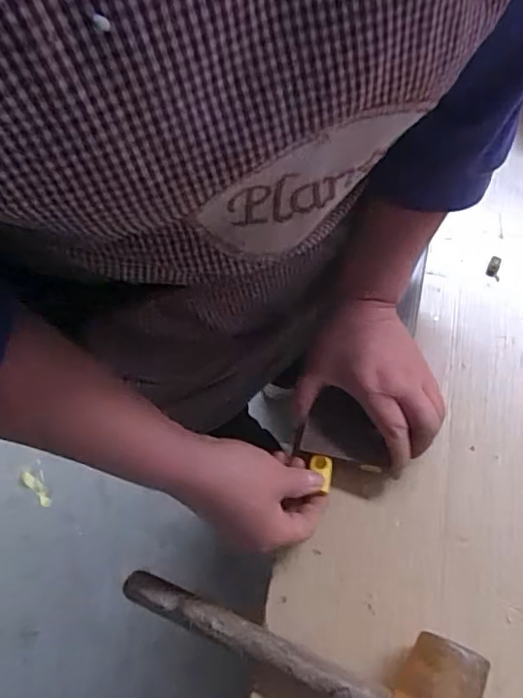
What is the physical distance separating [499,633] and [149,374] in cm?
34.9

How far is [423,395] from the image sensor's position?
0.428 meters

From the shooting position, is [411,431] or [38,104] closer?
[38,104]

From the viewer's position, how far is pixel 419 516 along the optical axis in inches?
17.17

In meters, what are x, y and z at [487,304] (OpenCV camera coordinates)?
(0.226, -0.042, 0.524)

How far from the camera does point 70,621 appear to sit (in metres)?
1.177

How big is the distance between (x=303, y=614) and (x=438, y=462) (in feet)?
0.552

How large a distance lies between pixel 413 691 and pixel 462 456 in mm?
194

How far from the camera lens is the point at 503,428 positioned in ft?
1.504

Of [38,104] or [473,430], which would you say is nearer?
[38,104]

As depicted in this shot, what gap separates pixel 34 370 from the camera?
345 millimetres

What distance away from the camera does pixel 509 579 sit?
399 millimetres

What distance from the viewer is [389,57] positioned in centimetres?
22.5

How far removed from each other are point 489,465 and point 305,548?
0.174m

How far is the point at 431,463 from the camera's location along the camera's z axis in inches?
17.92

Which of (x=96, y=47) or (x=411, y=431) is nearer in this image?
(x=96, y=47)

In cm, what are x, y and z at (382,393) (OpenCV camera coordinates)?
(9.5, 3.6, 41.1)

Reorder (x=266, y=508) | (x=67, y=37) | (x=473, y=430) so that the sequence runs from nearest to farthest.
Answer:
(x=67, y=37) → (x=266, y=508) → (x=473, y=430)

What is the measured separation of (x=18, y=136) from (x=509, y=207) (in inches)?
20.09

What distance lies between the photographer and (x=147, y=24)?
192 millimetres

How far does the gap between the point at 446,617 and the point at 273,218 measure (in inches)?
12.53

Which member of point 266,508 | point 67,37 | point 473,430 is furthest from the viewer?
point 473,430

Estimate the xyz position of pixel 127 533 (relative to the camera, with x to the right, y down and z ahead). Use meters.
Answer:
(-0.280, 0.410, 1.231)
